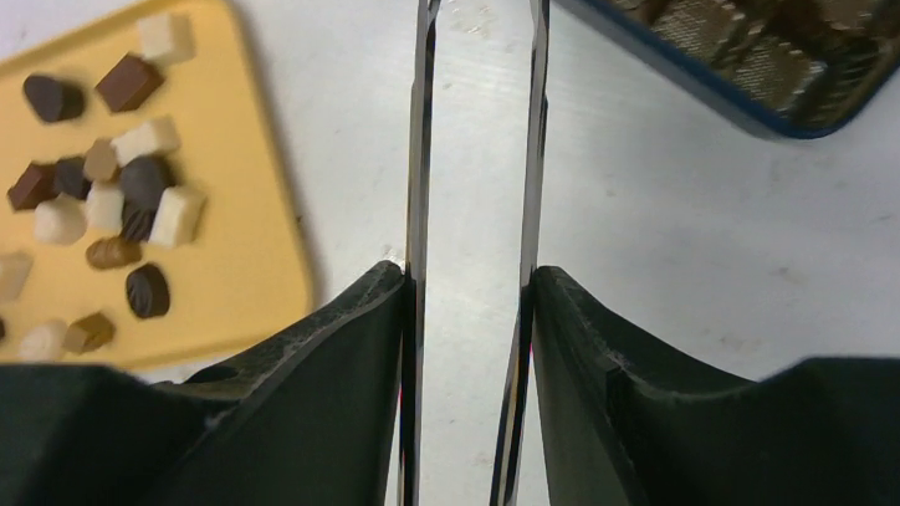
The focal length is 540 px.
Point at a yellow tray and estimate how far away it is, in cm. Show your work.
Position in the image: (239, 276)
Endpoints: (55, 40), (147, 367)
Size in pixels = √((147 - 55)² + (367 - 40)²) = 340 px
Real size ≈ 22.3 cm
Distance = focal length · real size / size in pixels = 540 · 22.3 / 340 = 35.4 cm
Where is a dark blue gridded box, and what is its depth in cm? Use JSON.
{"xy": [783, 1], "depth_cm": 21.0}
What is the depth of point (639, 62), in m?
0.269
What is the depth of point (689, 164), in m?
0.269
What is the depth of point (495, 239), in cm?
29.8
